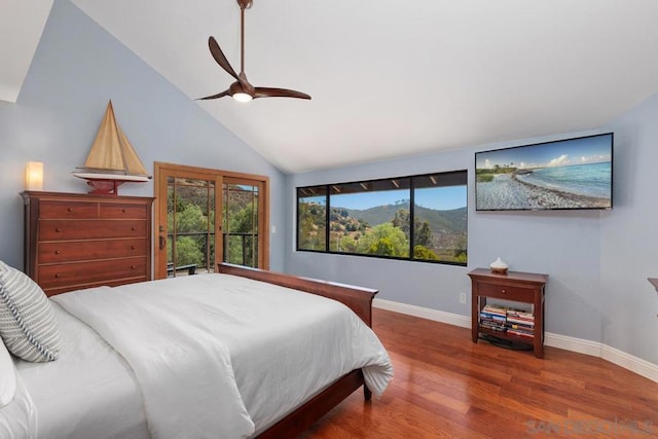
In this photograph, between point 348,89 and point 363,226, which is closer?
point 348,89

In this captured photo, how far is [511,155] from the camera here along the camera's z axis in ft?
10.4

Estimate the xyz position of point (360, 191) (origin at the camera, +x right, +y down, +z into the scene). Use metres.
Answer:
(0.47, -0.42, 4.74)

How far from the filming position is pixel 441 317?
375 cm

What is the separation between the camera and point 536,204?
302 cm

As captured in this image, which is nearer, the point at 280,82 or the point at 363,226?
the point at 280,82

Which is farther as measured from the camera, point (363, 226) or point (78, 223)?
point (363, 226)

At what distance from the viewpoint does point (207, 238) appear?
4316 millimetres

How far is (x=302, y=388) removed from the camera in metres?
1.60

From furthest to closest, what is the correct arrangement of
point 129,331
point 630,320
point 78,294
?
point 630,320 > point 78,294 > point 129,331

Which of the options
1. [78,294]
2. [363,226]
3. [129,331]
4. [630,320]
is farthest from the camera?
[363,226]

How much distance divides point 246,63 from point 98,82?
1.65 metres

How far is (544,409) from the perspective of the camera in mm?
2055

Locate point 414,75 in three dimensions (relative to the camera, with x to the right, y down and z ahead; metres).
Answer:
(0.75, -1.25, 2.75)

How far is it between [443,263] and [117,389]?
136 inches

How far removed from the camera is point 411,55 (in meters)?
2.56

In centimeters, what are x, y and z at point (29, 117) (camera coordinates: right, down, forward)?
(-283, -96, 299)

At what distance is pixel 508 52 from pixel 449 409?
2.53 metres

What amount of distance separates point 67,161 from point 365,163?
11.3 feet

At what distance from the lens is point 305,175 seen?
17.1 feet

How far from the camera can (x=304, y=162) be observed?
15.9 feet

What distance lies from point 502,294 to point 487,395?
1.09 metres

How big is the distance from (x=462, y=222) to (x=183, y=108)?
3741 millimetres
